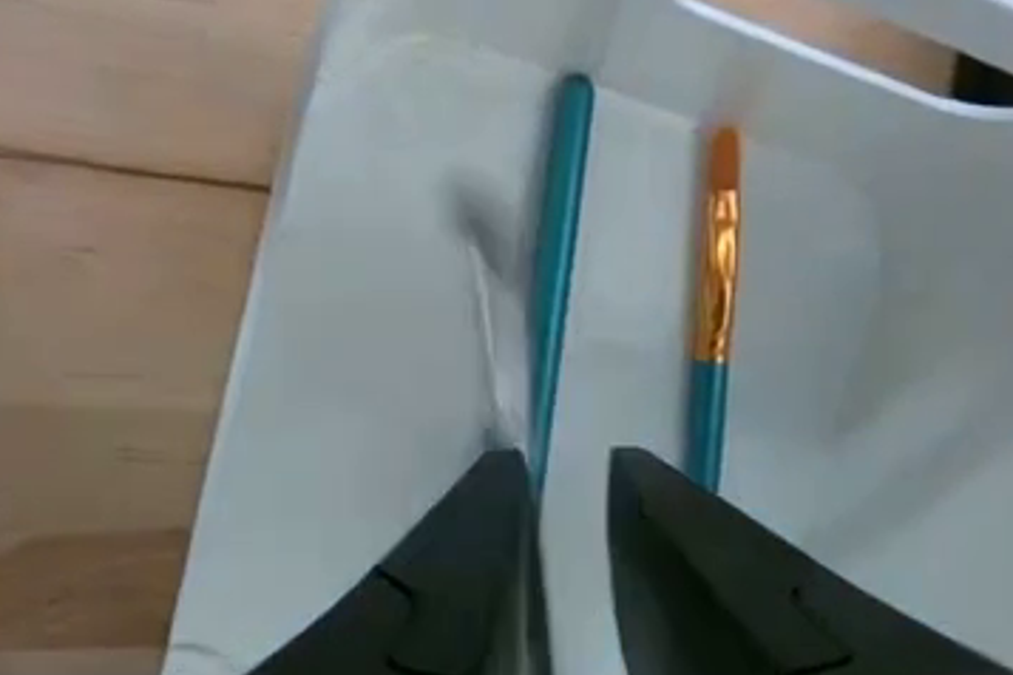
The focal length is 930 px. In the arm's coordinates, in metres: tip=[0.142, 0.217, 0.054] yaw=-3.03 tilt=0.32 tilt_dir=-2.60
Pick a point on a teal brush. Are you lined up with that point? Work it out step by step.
Teal brush: at (560, 265)
Spot straight below the gripper: (465, 382)
Gap right in the picture ≈ 0.016 m
Gap up in the picture ≈ 0.020 m
Picture right, in the arm's axes = (cos(yaw), sin(yaw)) = (cos(-3.03), sin(-3.03)) = (-0.994, -0.111)
Picture up, in the arm's axes = (-sin(yaw), cos(yaw)) = (0.111, -0.994)
Move = gap right × picture right + gap up × picture up = 0.016 × (-0.994, -0.111) + 0.020 × (0.111, -0.994) = (-0.014, -0.022) m
Target = tip + move = (0.142, 0.217) + (-0.014, -0.022) = (0.128, 0.195) m
Length of the move = √((-0.014)² + (-0.022)²) = 0.026 m
Lined up (within 0.02 m)? 0.026 ≥ 0.02, so no
